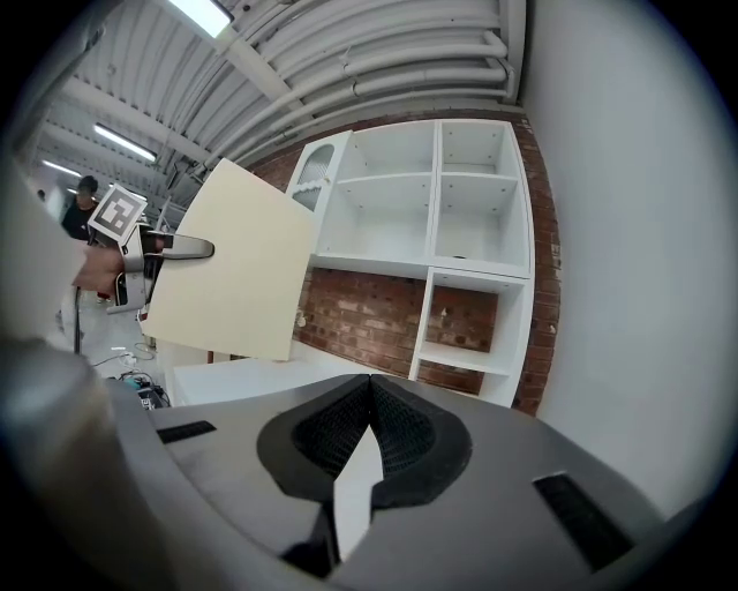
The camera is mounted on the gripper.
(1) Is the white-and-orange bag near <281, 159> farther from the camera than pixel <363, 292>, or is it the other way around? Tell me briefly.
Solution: I can't answer that: there isn't a white-and-orange bag in the photo.
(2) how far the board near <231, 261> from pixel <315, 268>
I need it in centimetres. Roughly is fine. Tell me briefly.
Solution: The vector from the board near <231, 261> to pixel <315, 268> has a length of 79 cm.
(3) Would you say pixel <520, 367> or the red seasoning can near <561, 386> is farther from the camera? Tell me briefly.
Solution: I can't spot any red seasoning can.
